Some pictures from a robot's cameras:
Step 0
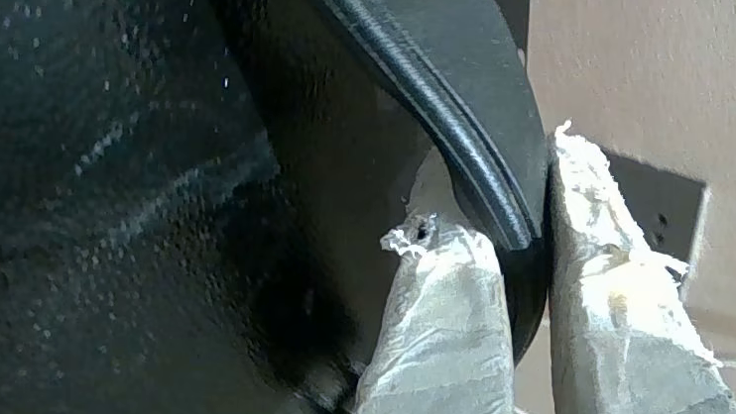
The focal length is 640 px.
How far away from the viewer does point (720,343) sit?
420 mm, roughly.
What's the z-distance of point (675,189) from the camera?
Depth: 371 mm.
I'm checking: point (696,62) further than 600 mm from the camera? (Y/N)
N.
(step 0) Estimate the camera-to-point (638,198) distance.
Looks like 390 mm.
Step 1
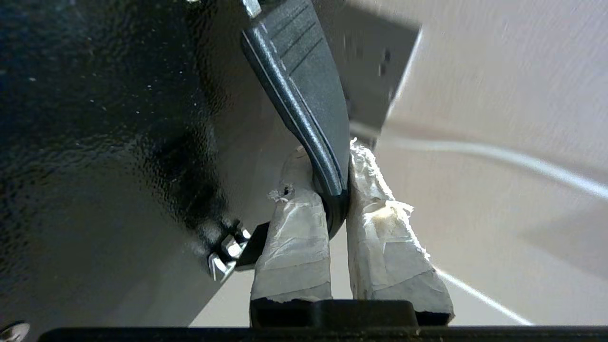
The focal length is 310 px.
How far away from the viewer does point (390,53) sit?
311 mm, roughly.
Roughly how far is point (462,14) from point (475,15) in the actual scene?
10 mm or so.
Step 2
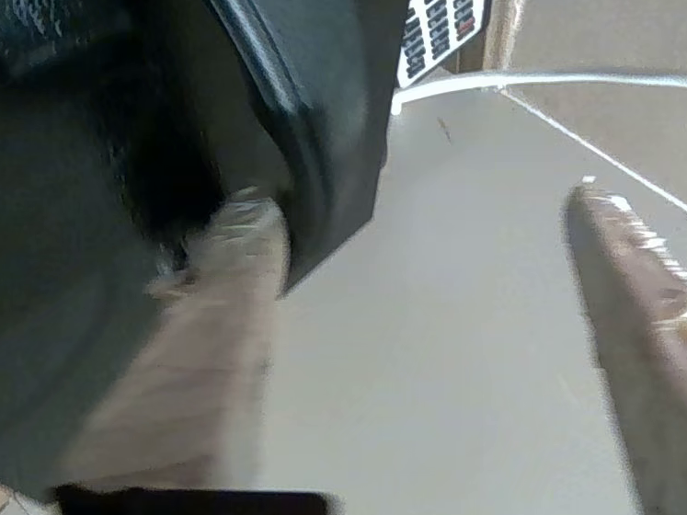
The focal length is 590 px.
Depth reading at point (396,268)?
504 mm, roughly.
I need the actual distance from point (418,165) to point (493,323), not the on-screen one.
They're about 154 mm apart.
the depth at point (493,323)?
About 478 mm.
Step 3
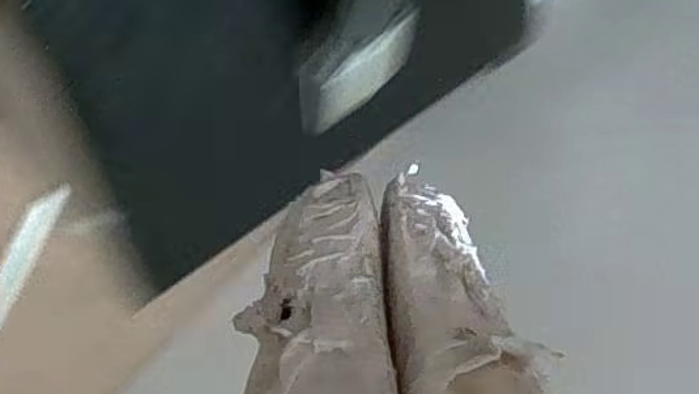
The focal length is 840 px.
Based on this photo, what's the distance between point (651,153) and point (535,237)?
About 89 mm.
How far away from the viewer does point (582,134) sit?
Roughly 555 mm from the viewpoint.
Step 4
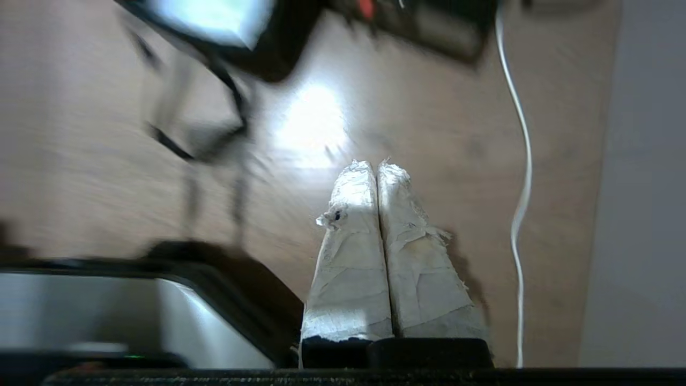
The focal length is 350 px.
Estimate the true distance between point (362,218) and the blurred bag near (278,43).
Approximately 532 mm.
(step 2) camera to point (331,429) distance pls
Looks like 474 mm.
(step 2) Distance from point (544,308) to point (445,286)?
Close to 83 mm.
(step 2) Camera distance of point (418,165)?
Approximately 525 mm.
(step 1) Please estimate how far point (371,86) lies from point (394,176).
That's roughly 143 mm.
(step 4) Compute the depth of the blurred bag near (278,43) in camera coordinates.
544 mm.
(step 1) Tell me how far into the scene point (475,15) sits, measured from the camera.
Looks like 251 mm.
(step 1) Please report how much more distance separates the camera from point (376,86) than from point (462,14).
I'd say 90 mm.
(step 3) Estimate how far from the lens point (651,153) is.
I'd say 538 mm.
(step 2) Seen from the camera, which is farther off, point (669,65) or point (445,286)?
Point (445,286) is farther.
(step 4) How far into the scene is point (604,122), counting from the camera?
Close to 616 mm.
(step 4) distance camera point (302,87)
Depth: 639 mm.
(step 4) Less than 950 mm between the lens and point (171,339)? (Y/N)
Y.
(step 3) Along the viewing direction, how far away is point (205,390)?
I'd estimate 556 mm.
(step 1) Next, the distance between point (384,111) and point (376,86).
~34 mm
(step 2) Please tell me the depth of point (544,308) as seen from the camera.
It's roughly 474 mm from the lens.
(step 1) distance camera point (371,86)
Estimated at 348 mm.
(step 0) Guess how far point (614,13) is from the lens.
332 mm.
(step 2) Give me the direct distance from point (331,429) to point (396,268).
Close to 141 mm.
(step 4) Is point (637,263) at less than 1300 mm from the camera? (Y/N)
Y.
